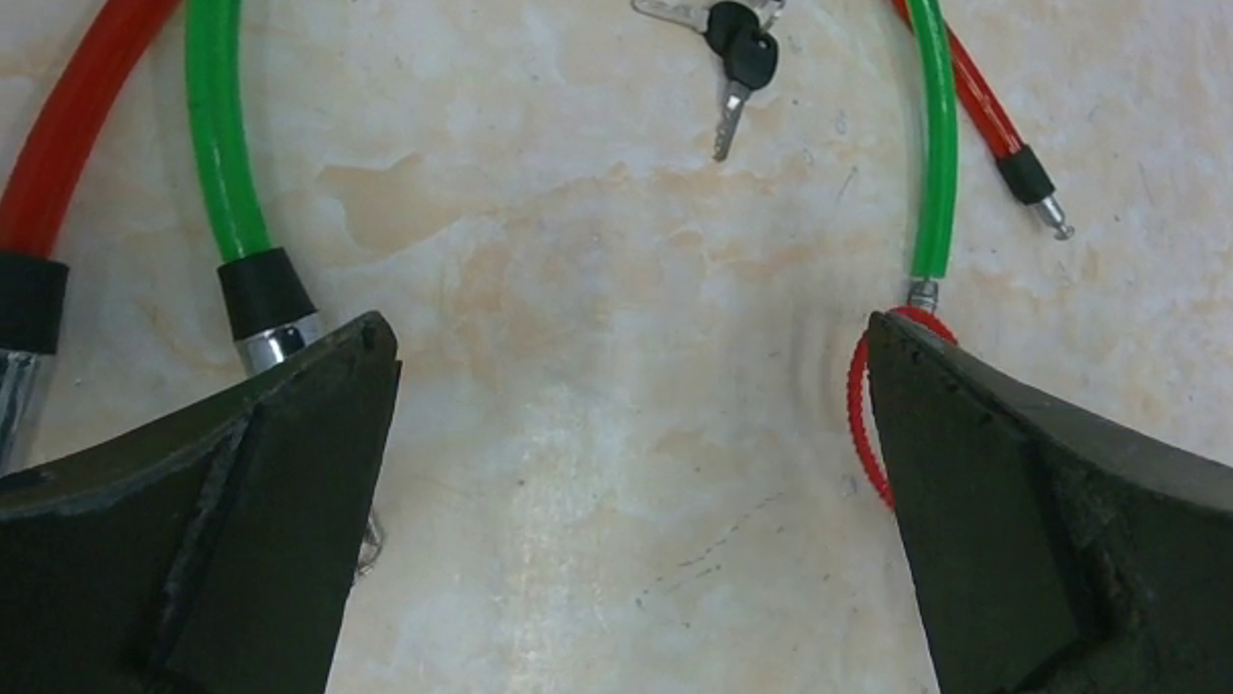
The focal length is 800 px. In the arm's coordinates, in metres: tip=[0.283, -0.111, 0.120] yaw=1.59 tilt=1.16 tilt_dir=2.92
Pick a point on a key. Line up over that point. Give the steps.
Key: at (751, 53)
Going straight down, the gripper lands at: (469, 366)
Offset right in the image ~ 0.099 m
Offset up in the image ~ 0.118 m
Image right, in the arm's axes = (cos(yaw), sin(yaw)) = (cos(1.59), sin(1.59)) = (-0.019, 1.000)
Image up, in the arm's axes = (-sin(yaw), cos(yaw)) = (-1.000, -0.019)
Move = offset right * image right + offset up * image up = 0.099 * (-0.019, 1.000) + 0.118 * (-1.000, -0.019) = (-0.120, 0.097) m
Target = tip + move = (0.283, -0.111) + (-0.120, 0.097) = (0.163, -0.014) m
Distance to move = sqrt((-0.120)**2 + 0.097**2) = 0.154 m
Already lined up (within 0.02 m)? 0.154 >= 0.02, so no
